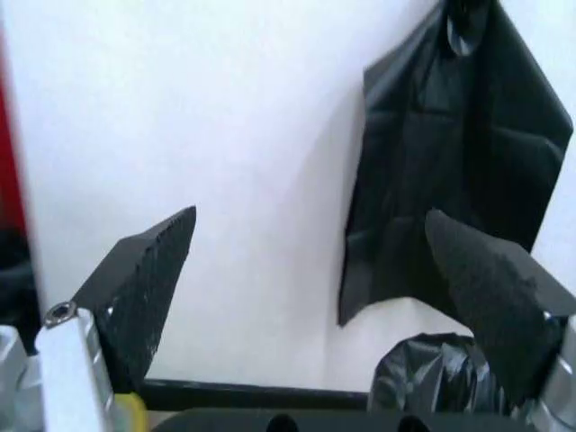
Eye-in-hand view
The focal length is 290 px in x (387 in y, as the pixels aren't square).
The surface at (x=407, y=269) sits 49.4cm from the camera.
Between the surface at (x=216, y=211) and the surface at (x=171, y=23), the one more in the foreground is the surface at (x=171, y=23).
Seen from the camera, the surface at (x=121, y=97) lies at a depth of 41.1cm.
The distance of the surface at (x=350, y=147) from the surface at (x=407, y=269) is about 18.9cm.
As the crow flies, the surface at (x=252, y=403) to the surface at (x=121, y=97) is 45.8cm.
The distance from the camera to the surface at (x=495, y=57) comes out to 37.9cm.
